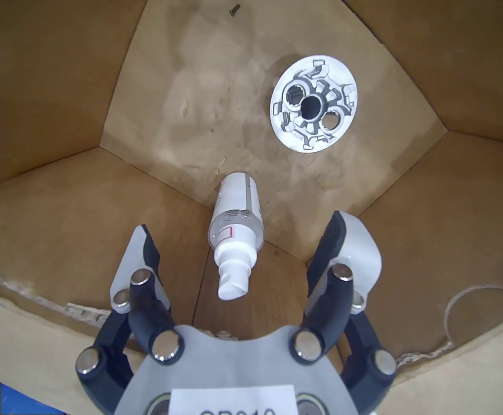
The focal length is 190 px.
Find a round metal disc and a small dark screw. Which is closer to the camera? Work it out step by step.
Round metal disc: at (314, 103), depth ≈ 16.4 cm
Small dark screw: at (236, 7), depth ≈ 14.0 cm
Depths: 14.0 < 16.4
Closer to the camera: small dark screw
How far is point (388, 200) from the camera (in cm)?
20.6
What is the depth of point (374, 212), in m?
0.213
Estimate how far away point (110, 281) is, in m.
0.109
